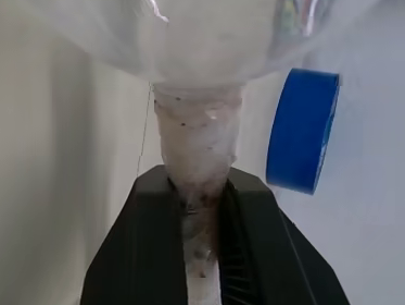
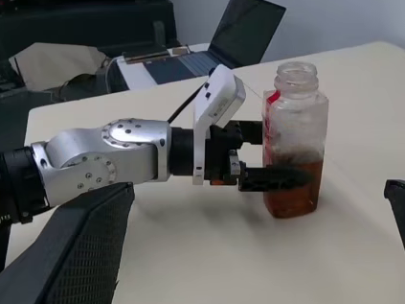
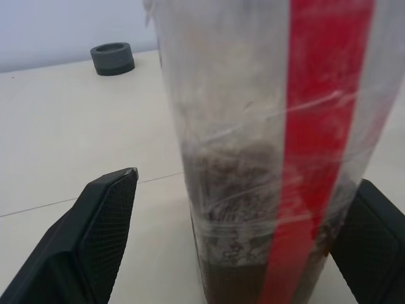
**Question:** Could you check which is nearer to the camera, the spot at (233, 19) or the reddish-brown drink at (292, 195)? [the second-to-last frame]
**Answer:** reddish-brown drink at (292, 195)

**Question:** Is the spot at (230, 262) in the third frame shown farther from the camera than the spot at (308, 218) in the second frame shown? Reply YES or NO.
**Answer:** NO

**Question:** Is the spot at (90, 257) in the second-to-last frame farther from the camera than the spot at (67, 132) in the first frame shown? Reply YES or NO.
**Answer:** NO

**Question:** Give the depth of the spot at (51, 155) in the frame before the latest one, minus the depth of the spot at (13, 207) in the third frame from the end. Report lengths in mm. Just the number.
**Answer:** 238

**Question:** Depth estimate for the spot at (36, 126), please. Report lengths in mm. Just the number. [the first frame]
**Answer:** 85

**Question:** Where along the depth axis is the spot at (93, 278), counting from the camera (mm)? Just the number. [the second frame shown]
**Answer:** 73

